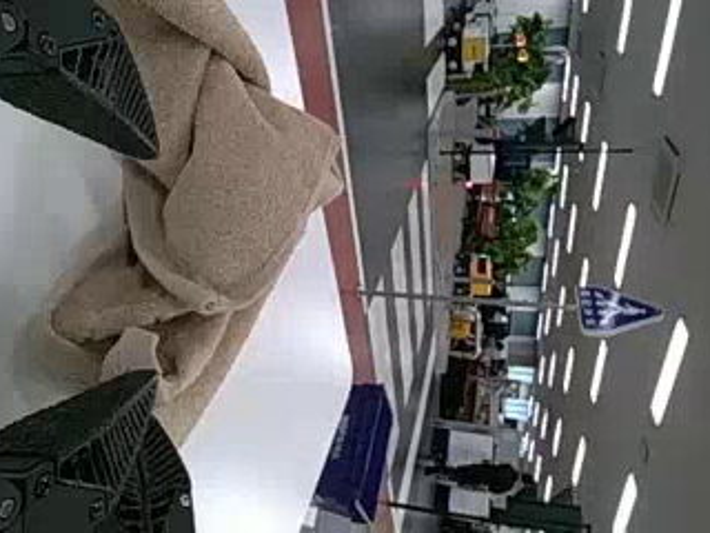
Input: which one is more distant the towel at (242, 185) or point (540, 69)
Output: point (540, 69)
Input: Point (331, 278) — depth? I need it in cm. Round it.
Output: 66
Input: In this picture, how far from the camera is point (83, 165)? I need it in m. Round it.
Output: 0.26
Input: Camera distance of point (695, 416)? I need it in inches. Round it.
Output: 164
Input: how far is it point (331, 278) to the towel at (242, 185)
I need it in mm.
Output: 390
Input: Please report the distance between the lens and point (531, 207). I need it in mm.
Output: 11378
